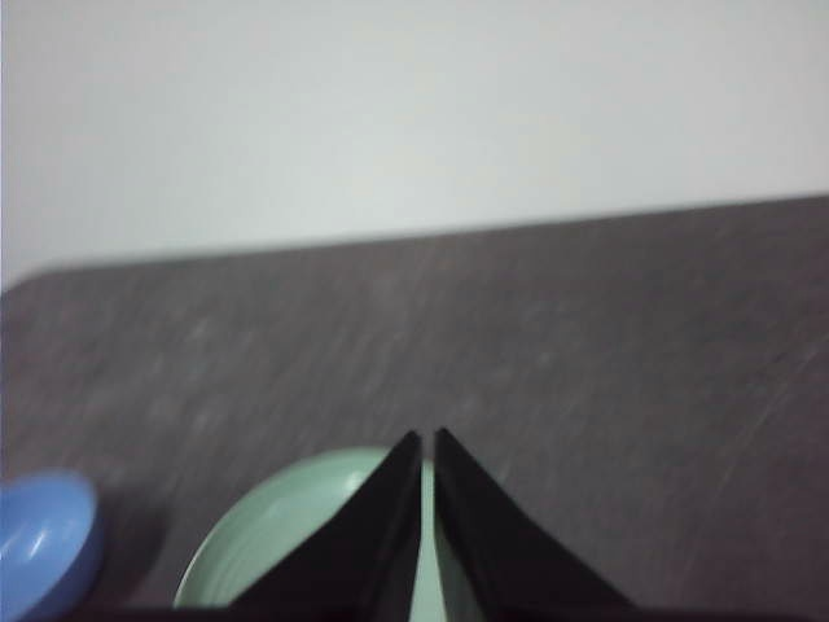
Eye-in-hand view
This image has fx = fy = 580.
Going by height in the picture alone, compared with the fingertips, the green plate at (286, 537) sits lower.
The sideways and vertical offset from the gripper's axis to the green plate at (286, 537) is 101 mm to the left and 237 mm down.
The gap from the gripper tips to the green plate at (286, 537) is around 347 mm.
